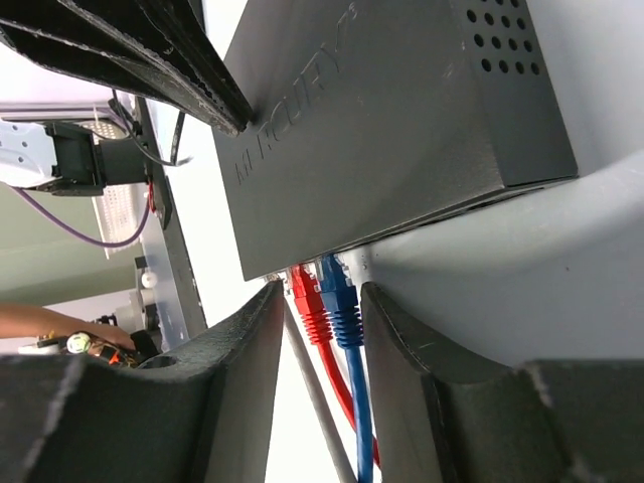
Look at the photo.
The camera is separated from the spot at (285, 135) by 14.4 centimeters.
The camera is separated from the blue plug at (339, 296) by 15.0 centimeters.
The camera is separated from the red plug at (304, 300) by 17.4 centimeters.
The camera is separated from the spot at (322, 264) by 15.0 centimeters.
